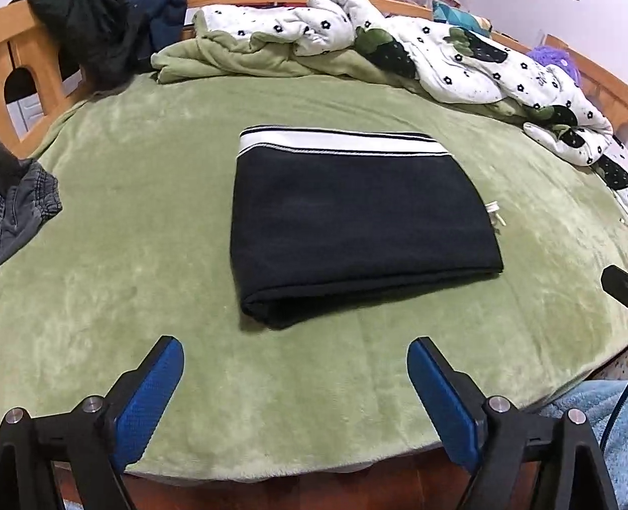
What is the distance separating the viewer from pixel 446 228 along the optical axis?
0.349 meters

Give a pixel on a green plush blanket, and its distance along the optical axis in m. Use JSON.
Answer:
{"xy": [139, 288], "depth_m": 0.301}

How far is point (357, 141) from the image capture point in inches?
16.83

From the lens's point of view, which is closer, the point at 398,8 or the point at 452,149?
the point at 452,149

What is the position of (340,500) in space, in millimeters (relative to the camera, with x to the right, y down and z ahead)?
(60, 479, 465)

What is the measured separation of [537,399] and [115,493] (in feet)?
1.286

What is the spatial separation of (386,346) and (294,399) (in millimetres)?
102

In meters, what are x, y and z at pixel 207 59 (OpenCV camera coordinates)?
(-0.293, -0.558, 0.715)

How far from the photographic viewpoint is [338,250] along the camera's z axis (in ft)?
1.004

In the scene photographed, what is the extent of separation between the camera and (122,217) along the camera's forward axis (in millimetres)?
373

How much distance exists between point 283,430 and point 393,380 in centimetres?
11.1

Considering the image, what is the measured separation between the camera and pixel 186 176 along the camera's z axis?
1.438 ft

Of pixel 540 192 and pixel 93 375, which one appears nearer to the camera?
pixel 93 375

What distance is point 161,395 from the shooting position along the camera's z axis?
86mm

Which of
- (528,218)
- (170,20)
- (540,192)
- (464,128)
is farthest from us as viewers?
(170,20)

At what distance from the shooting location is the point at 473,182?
1.680ft

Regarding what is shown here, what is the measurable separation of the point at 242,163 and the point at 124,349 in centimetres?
27.8

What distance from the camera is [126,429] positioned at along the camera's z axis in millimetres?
62
